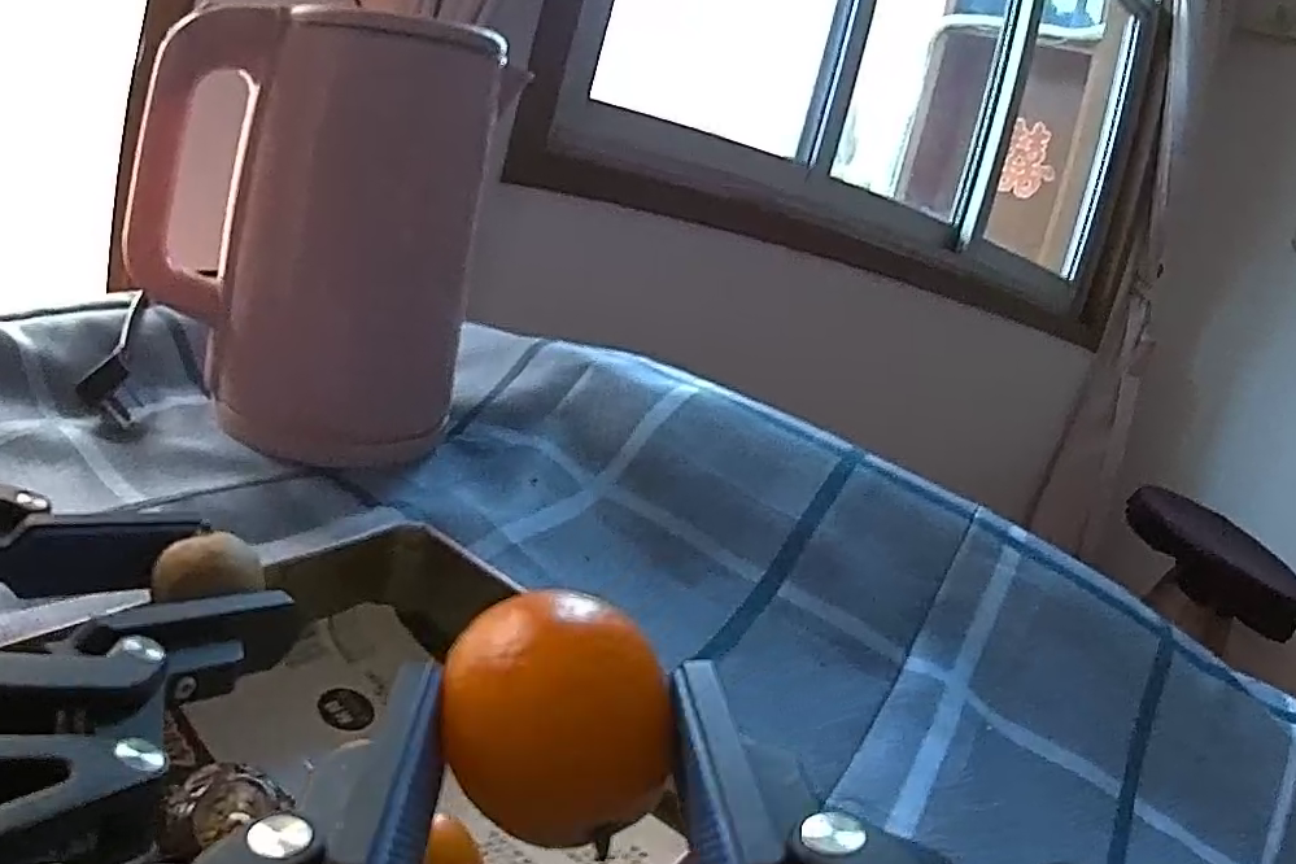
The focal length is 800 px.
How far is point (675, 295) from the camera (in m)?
1.33
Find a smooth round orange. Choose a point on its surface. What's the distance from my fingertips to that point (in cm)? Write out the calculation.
Where the fingertips would meet: pixel (555, 702), depth ≈ 12.9 cm
Smooth round orange: pixel (555, 693), depth ≈ 10.8 cm
Ahead = object depth - fingertip depth = 10.8 - 12.9 = -2.1 cm
Right of the fingertips ≈ 0.0 cm
Down from the fingertips ≈ -0.7 cm
Straight-line distance = √(ahead² + right² + down²) = √((-2.1)² + 0.0² + (-0.7)²) = 2.2 cm
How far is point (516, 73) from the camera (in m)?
0.39
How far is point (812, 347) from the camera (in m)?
1.51
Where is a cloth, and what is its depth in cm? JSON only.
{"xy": [965, 686], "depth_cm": 31.6}
